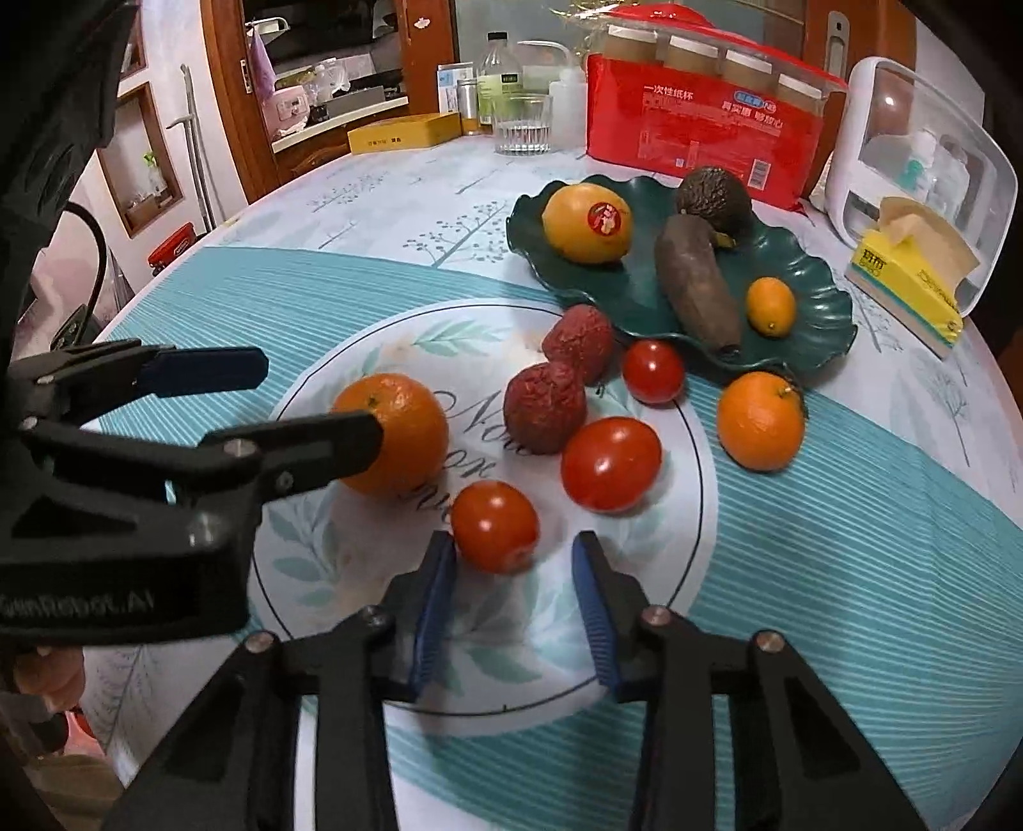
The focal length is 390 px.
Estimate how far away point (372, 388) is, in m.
0.127
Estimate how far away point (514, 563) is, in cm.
11.5
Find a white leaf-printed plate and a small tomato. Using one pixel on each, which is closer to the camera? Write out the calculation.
White leaf-printed plate: at (694, 448), depth ~ 15.1 cm
Small tomato: at (494, 526), depth ~ 11.1 cm
Comparison: 11.1 < 15.1
Closer to the camera: small tomato
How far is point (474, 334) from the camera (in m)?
0.194
